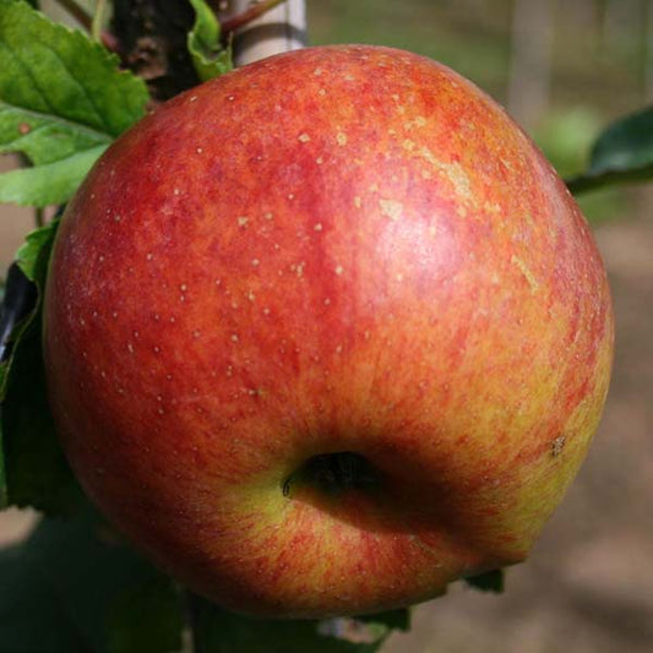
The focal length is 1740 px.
Prompt: Along the viewing direction, how far away is the apple at x=328, y=335?
Options: 32.5 cm | 23.2 cm
Response: 23.2 cm

Prompt: How far from the spot at pixel x=441, y=489 is the apple at x=328, y=335?
Options: 1.9 cm | 3.1 cm
Response: 3.1 cm

Prompt: Estimate, in the real 3D scene, the distance from the spot at pixel x=330, y=466 to the spot at pixel x=117, y=406.
Options: 1.2 cm | 3.8 cm | 2.1 cm
Response: 3.8 cm

Prompt: How far is the spot at pixel x=504, y=295 from me, looking through this camera?
Options: 23.6 cm | 51.0 cm | 11.0 cm | 5.1 cm
Response: 23.6 cm

Prompt: Checking: how far is the spot at pixel x=117, y=406 from my camera right now?
Options: 24.0 cm | 5.3 cm | 11.3 cm
Response: 24.0 cm

Prompt: What distance is the spot at pixel x=441, y=489 from the camera at?
Options: 38.6 cm | 15.9 cm | 24.8 cm
Response: 24.8 cm

